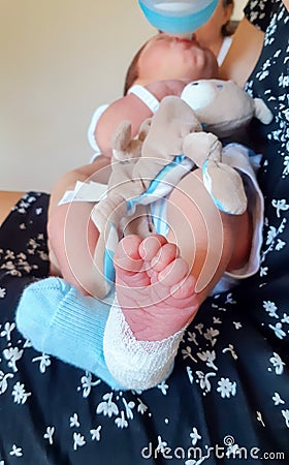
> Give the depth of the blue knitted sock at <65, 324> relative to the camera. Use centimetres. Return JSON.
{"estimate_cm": 44.5}
